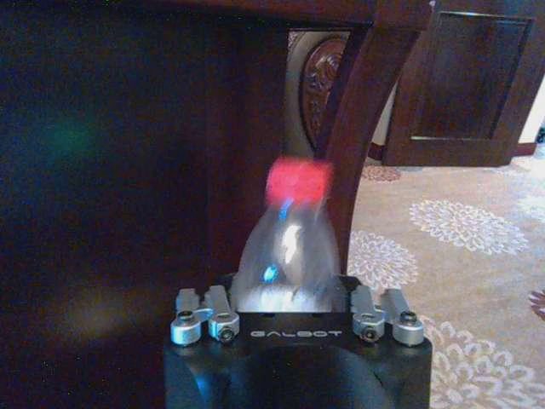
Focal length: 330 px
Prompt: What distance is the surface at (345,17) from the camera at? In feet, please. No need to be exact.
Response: 1 foot

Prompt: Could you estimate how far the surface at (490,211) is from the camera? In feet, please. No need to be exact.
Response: 5 feet

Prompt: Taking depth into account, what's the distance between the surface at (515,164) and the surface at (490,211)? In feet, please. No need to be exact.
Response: 3 feet

